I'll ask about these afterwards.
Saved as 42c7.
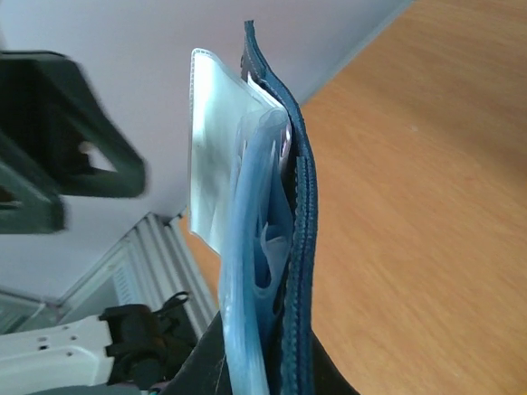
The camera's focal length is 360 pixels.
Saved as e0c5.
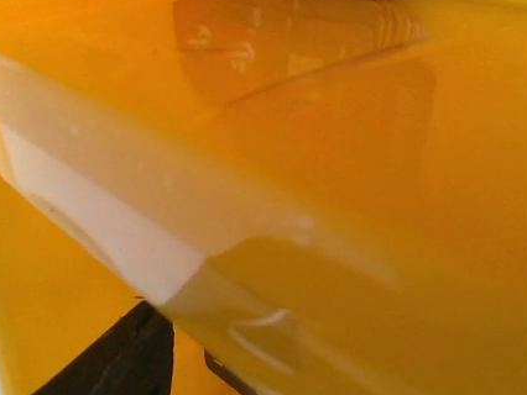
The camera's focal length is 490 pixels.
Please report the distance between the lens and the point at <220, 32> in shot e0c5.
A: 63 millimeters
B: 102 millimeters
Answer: A
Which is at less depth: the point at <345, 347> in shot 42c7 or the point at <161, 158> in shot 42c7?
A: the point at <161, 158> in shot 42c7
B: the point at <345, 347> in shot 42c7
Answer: B
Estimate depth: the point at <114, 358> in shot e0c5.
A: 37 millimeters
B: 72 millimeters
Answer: B
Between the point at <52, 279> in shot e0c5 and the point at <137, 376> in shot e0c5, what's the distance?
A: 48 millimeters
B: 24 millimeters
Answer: A
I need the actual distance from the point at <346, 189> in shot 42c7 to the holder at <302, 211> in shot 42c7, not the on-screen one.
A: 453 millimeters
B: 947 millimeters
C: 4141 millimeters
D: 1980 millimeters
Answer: A
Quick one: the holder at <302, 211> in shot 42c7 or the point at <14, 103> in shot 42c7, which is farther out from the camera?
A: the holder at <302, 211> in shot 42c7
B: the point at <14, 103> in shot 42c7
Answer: B
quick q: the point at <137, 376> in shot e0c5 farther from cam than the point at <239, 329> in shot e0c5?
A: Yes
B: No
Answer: A
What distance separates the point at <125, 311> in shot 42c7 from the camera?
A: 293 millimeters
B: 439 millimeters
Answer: B
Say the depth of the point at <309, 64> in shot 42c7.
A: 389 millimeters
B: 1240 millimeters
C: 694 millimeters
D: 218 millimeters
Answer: C
